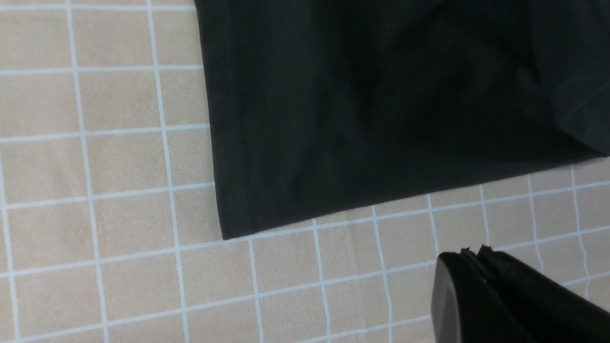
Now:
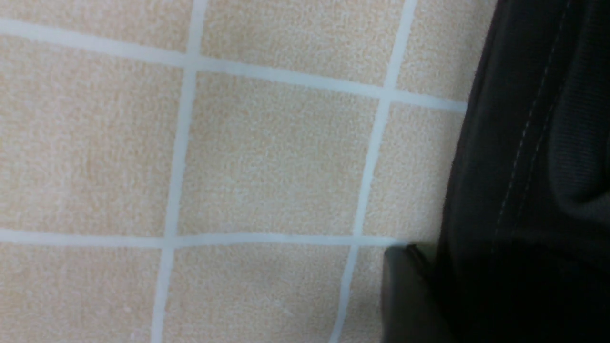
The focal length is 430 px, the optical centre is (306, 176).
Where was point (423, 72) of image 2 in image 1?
[173, 117]
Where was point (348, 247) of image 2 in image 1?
[167, 189]
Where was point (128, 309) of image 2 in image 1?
[81, 232]
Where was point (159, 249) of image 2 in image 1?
[87, 204]
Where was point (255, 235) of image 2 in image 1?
[125, 192]
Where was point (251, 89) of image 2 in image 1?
[108, 138]
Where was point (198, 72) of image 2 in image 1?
[87, 137]
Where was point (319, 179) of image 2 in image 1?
[145, 165]
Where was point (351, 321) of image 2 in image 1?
[180, 222]
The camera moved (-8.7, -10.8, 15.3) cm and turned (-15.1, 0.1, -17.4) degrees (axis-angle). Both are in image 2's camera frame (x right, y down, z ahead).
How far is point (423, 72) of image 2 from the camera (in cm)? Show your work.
In image 1: (173, 117)
Lens distortion: small
With the camera's turn undone = (173, 117) rotated by (15.1, -0.1, 17.4) degrees = (204, -46)
Parallax in x = 204 − 423 = -219 px
Pixels from centre = 204 − 306 = -102 px
Depth = (focal length × move right − pixels from centre × move ahead) ÷ parallax = (430 × (-8.7) − (-102) × 15.3) ÷ (-219) = (-3741 − (-1560.6)) ÷ (-219) = -2180.4 ÷ (-219) = 10.0 cm
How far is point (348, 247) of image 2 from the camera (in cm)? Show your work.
In image 1: (167, 189)
Lens distortion: small
With the camera's turn undone = (167, 189) rotated by (15.1, -0.1, 17.4) degrees = (181, 31)
Parallax in y = 31 − 247 = -216 px
Pixels from centre = 31 − 176 = -145 px
Depth = (focal length × move down − pixels from centre × move ahead) ÷ parallax = (430 × (-10.8) − (-145) × 15.3) ÷ (-216) = (-4644 − (-2218.5)) ÷ (-216) = -2425.5 ÷ (-216) = 11.2 cm
